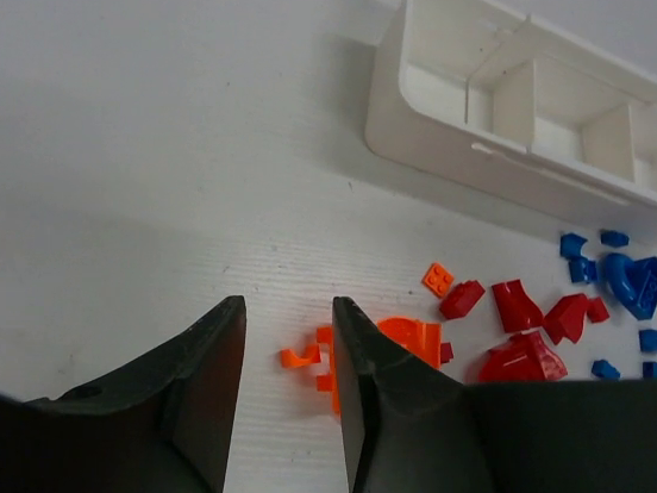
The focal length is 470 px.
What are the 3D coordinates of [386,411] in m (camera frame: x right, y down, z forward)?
(0.008, 0.022, 0.063)

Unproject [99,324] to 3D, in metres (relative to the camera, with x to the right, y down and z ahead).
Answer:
(-0.107, 0.036, 0.212)

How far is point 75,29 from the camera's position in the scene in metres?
0.246

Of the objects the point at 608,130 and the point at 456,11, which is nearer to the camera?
the point at 456,11

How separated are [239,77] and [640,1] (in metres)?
0.427

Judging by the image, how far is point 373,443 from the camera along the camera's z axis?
0.241 ft

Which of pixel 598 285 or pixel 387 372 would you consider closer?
pixel 387 372

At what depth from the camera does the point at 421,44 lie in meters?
0.314

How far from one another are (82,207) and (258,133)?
0.103 metres

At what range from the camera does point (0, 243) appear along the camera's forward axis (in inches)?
8.09

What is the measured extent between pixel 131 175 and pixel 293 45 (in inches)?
5.29

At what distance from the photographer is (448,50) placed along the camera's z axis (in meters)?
0.317

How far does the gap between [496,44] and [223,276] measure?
0.231m

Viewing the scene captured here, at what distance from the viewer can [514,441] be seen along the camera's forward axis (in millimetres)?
33

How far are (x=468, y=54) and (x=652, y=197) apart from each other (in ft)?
0.480

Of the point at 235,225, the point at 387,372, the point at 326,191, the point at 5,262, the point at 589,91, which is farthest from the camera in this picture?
the point at 589,91

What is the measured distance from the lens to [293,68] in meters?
0.291

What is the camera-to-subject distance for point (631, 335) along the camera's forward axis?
1.110 feet

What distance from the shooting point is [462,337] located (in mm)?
284

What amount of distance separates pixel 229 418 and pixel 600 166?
0.335 m

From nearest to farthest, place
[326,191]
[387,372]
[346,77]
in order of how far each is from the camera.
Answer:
[387,372] < [326,191] < [346,77]

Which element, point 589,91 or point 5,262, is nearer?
point 5,262

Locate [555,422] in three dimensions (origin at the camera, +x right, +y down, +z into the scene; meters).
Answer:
(0.016, 0.012, 0.033)
